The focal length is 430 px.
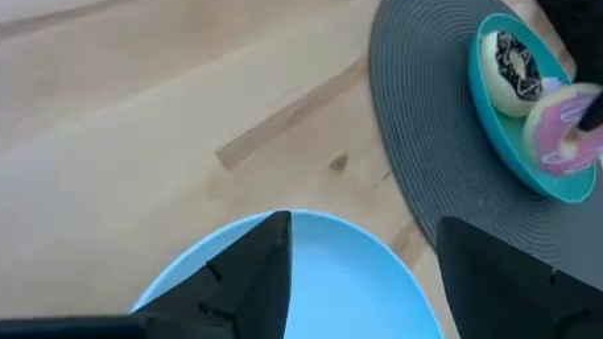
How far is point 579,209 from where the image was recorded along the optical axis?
1.432 ft

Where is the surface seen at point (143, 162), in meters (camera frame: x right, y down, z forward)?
(-0.075, -0.003, 0.209)

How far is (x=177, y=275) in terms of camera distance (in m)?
0.19

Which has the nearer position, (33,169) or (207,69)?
(33,169)

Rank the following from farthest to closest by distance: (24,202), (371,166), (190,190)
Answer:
1. (371,166)
2. (190,190)
3. (24,202)

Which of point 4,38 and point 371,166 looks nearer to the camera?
point 4,38

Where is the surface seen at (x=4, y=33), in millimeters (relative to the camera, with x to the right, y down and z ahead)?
(-131, -60, 196)

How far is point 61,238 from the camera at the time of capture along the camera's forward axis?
0.595ft

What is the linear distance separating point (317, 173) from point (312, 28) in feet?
0.37

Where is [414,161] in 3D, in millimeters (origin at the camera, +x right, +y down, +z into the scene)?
(85, -6, 314)

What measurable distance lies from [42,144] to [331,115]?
16.5 cm

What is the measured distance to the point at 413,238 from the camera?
0.29 metres

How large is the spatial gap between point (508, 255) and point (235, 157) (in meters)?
0.18

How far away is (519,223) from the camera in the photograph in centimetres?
36.2

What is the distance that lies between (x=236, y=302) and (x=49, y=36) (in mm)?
196

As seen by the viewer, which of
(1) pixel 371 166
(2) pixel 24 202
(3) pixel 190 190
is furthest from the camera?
(1) pixel 371 166

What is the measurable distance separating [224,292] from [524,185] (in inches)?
15.23

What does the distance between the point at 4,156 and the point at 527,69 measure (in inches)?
15.87

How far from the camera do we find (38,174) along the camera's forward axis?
0.605ft

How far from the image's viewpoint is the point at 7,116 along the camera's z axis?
0.19m

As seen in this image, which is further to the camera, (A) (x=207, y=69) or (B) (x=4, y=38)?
(A) (x=207, y=69)

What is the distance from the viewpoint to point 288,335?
0.21 metres

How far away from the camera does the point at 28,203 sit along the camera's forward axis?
179mm
